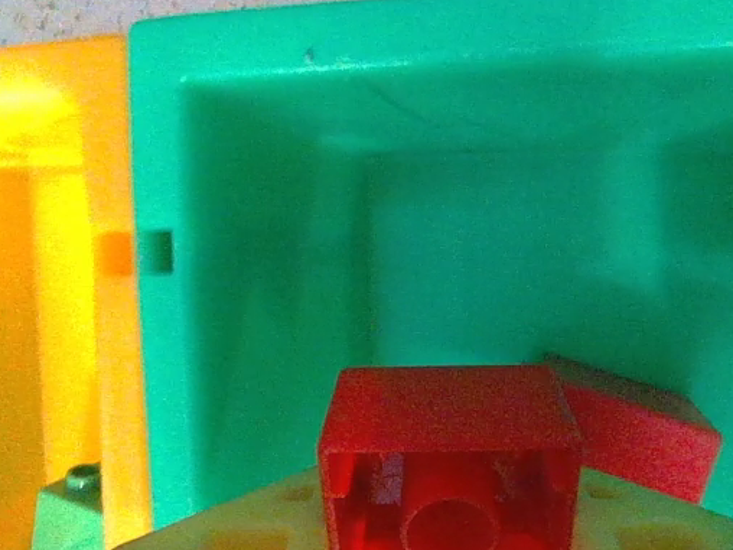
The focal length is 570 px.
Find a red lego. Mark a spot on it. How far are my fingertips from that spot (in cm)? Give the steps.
Where the fingertips would meet: at (450, 494), depth ≈ 9.3 cm
Red lego: at (448, 465), depth ≈ 6.9 cm
Forward = object depth − fingertip depth = 6.9 − 9.3 = -2.4 cm
Right of the fingertips ≈ -0.1 cm
Down from the fingertips ≈ -1.3 cm
Distance = √(forward² + right² + down²) = √((-2.4)² + (-0.1)² + (-1.3)²) = 2.7 cm
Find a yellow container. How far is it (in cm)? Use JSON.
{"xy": [59, 351], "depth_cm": 18.7}
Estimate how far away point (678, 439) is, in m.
0.114
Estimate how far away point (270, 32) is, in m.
0.078
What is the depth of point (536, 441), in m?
0.066
